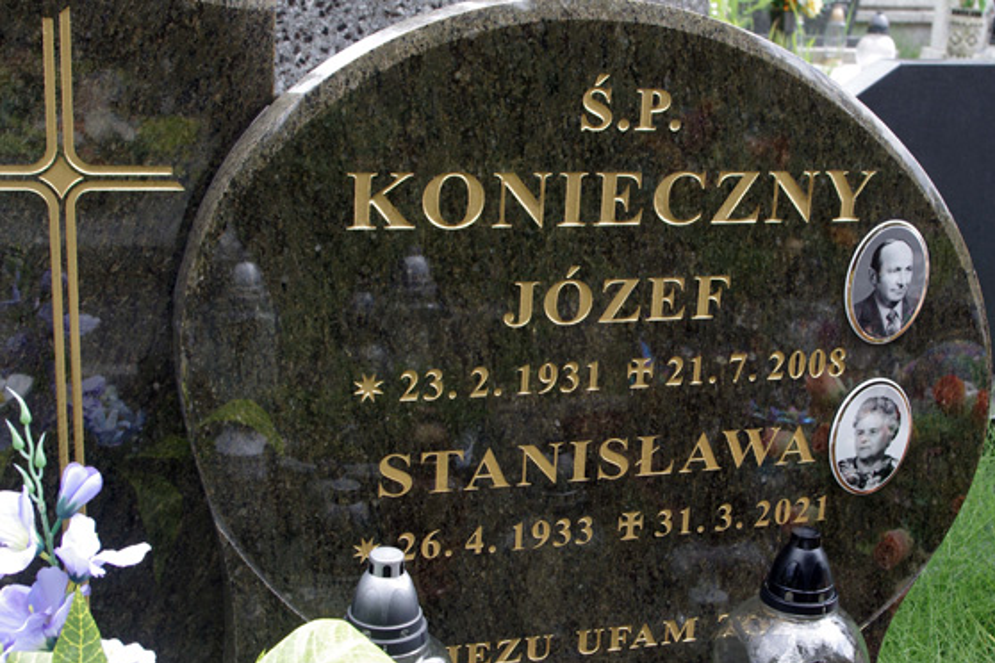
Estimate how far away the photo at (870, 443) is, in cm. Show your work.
Edge pixels: (870, 379), (870, 493)
Actual size ≈ 11.9 cm
Size in the image = 493 - 379 = 114 px
Focal length ≈ 1550 px
Distance from the camera = focal length × actual size / size in the image = 1550 × 11.9 / 114 = 161.8 cm
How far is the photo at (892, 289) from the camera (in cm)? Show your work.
Edge pixels: (899, 220), (872, 343)
Actual size ≈ 12.8 cm
Size in the image = √((899 - 872)² + (343 - 220)²) = 126 px
Distance from the camera = focal length × actual size / size in the image = 1550 × 12.8 / 126 = 157.5 cm
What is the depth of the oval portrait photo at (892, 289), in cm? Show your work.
Edge pixels: (899, 220), (872, 343)
Actual size ≈ 12.8 cm
Size in the image = √((899 - 872)² + (343 - 220)²) = 126 px
Distance from the camera = focal length × actual size / size in the image = 1550 × 12.8 / 126 = 157.5 cm
